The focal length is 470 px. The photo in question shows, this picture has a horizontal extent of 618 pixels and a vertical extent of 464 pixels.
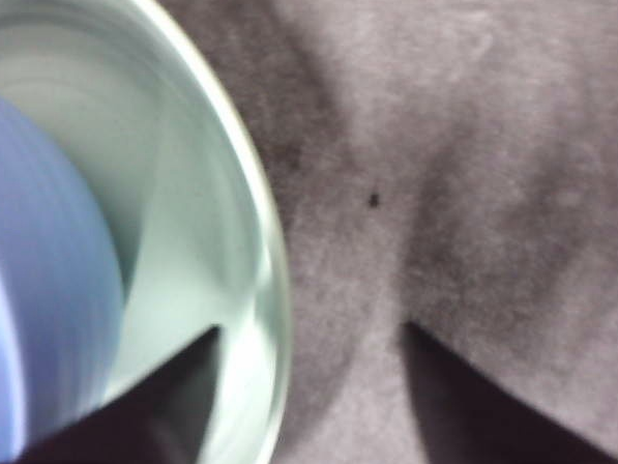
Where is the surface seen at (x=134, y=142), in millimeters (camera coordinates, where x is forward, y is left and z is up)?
(142, 53, 27)

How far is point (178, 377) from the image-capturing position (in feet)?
0.306

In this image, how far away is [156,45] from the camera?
133mm

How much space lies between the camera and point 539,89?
103 mm

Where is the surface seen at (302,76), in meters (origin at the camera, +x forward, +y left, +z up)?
(0.121, 0.002, 0.041)

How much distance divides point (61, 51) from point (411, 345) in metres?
0.135

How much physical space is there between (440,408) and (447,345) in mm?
29

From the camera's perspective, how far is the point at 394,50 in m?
0.112

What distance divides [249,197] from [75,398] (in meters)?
0.064

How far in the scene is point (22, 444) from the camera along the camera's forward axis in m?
0.086

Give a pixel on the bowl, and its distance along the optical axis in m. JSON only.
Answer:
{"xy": [33, 289], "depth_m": 0.088}

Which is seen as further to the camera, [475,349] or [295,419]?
[295,419]

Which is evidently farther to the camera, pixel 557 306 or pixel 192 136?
pixel 192 136

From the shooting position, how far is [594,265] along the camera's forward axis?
0.106 m

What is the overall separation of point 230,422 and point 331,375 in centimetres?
3.3

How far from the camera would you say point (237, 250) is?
0.447 feet

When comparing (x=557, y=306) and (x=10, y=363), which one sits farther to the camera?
(x=557, y=306)

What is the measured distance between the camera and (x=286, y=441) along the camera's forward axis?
0.144m
